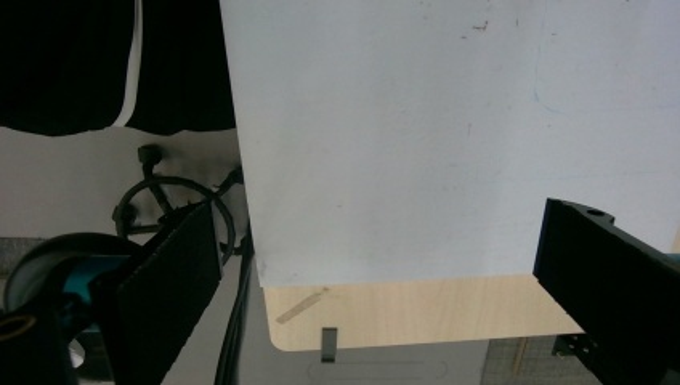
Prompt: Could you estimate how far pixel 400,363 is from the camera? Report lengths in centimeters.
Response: Its depth is about 145.6 cm.

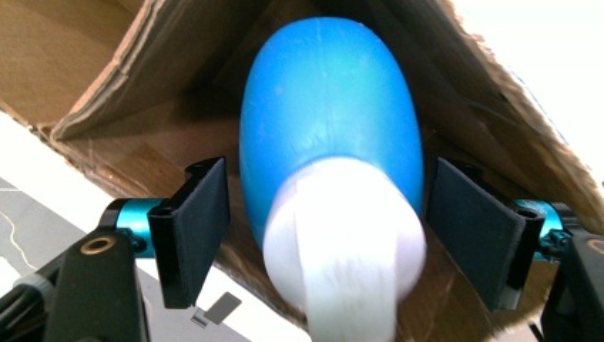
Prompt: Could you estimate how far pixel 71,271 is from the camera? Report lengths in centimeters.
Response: Its depth is about 5.5 cm.

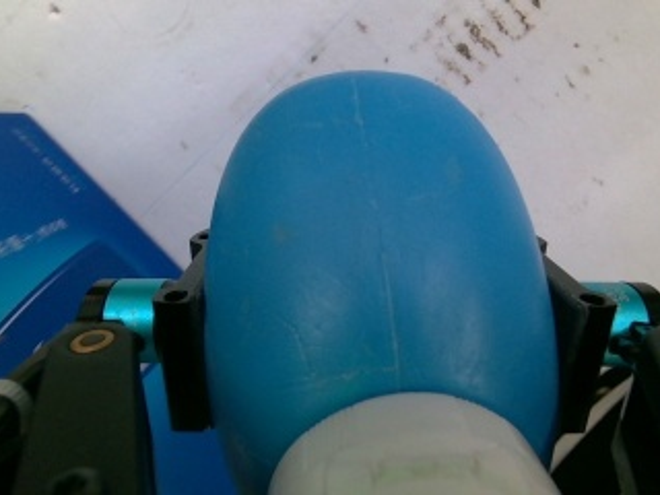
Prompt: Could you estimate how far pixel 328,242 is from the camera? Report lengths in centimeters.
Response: Its depth is about 7.0 cm.

